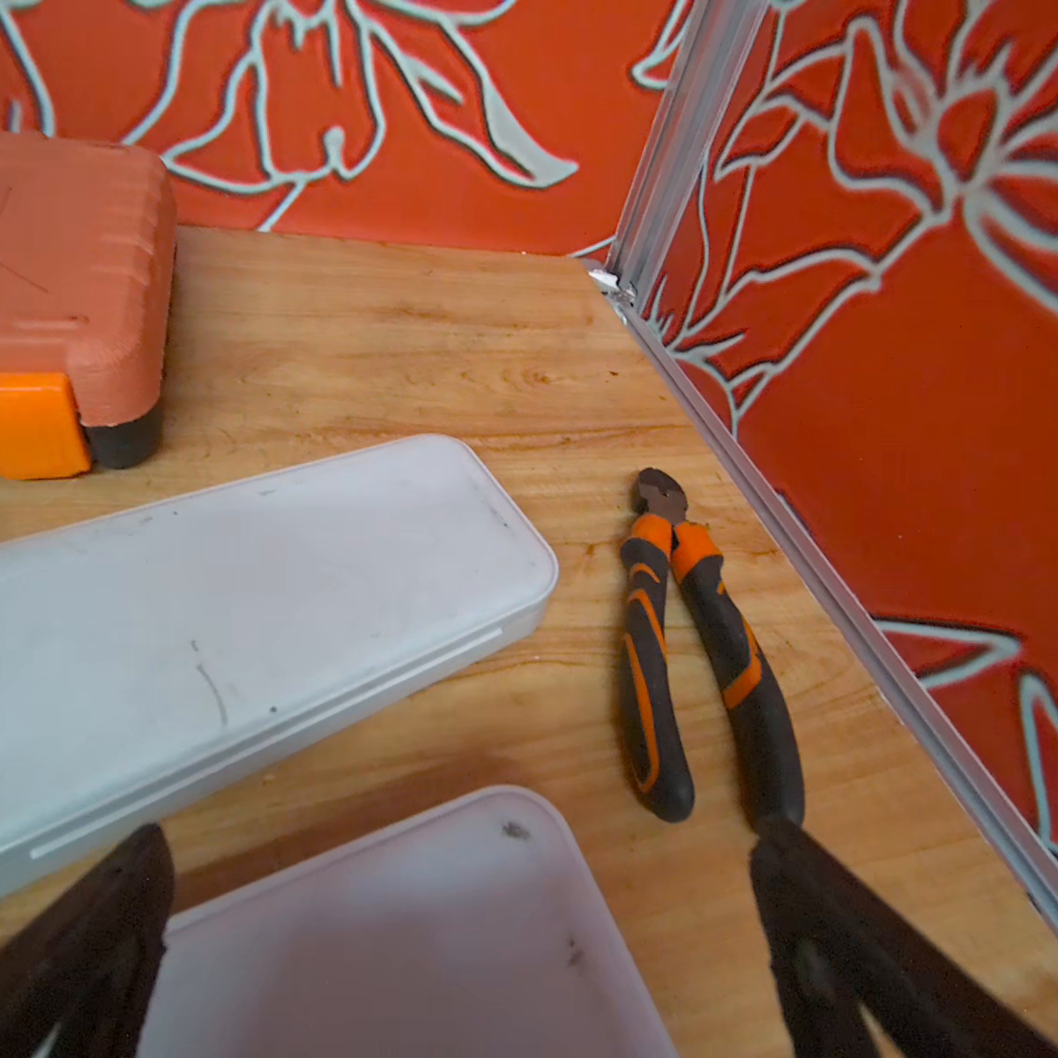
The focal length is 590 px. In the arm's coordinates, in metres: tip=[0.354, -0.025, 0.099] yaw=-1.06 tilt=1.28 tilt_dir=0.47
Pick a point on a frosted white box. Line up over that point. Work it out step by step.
Frosted white box: at (417, 935)
Going straight down, the gripper lands at: (431, 953)
Error right in the image ~ -0.004 m
Error up in the image ~ 0.003 m
Image right, in the arm's axes = (cos(yaw), sin(yaw)) = (cos(-1.06), sin(-1.06)) = (0.489, -0.872)
Image up, in the arm's axes = (-sin(yaw), cos(yaw)) = (0.872, 0.489)
Move = error right * image right + error up * image up = -0.004 * (0.489, -0.872) + 0.003 * (0.872, 0.489) = (0.001, 0.005) m
Target = tip + move = (0.354, -0.025) + (0.001, 0.005) = (0.355, -0.020) m
Length of the move = sqrt(0.001**2 + 0.005**2) = 0.005 m
Lined up already (within 0.02 m)? 0.005 < 0.02, so yes
